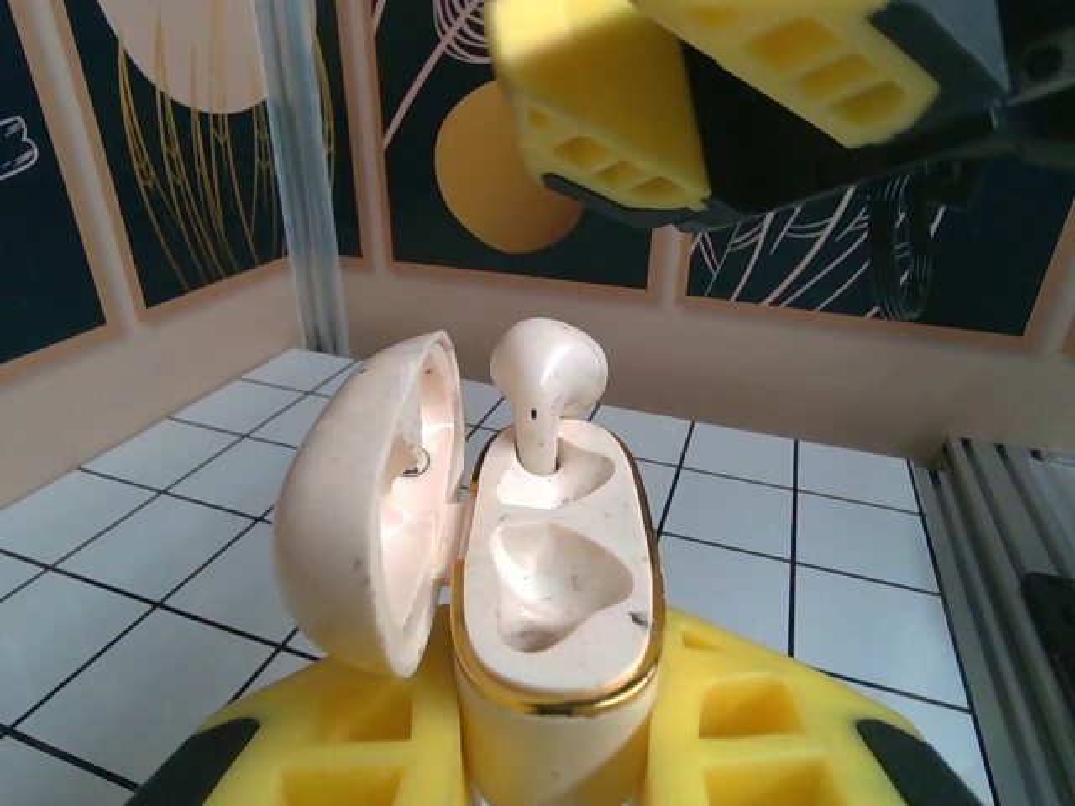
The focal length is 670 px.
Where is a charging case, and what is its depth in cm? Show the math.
Position in the image: (546, 588)
Edges: (324, 412), (649, 706)
Apparent span = sqrt((649 - 324)^2 + (706 - 412)^2) = 438 px
Physical span: about 4.7 cm
Distance from the camera = focal length * physical span / apparent span = 670 * 4.7 / 438 = 7.2 cm
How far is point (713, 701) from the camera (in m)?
0.07
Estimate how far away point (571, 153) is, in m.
0.14
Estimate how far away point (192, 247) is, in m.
0.66
